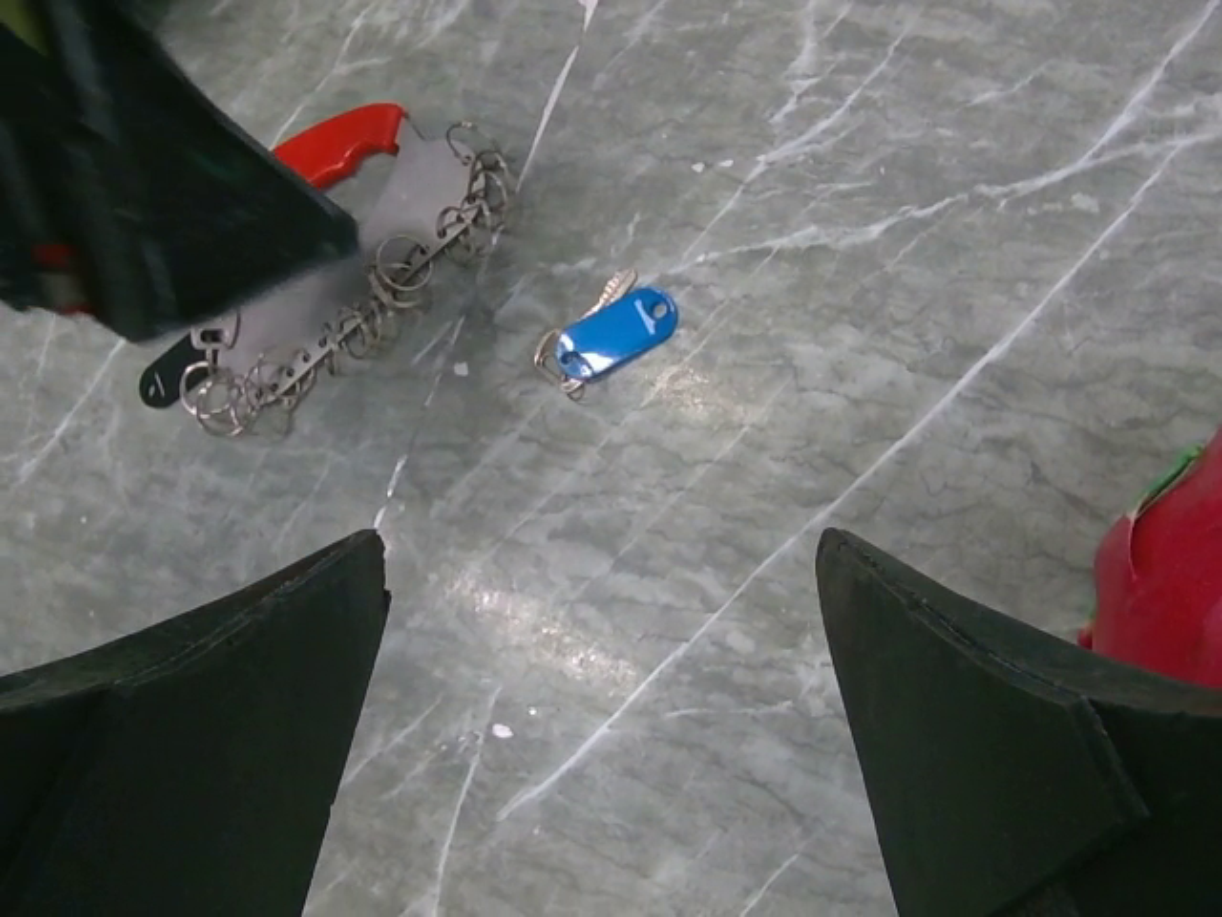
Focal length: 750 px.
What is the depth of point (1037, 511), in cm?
24.2
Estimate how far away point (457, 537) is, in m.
0.299
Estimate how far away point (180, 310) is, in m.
0.203
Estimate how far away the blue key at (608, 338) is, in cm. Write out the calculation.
Actual size ≈ 4.9 cm
Endpoints: (560, 365), (673, 302)
Apparent size = √((673 - 560)² + (365 - 302)²) = 129 px
Depth = focal length · actual size / apparent size = 750 · 4.9 / 129 = 28.5 cm
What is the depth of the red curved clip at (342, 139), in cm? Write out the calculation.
Actual size ≈ 2.5 cm
Endpoints: (332, 118), (357, 167)
Apparent size = √((357 - 332)² + (167 - 118)²) = 55 px
Depth = focal length · actual size / apparent size = 750 · 2.5 / 55 = 34.1 cm
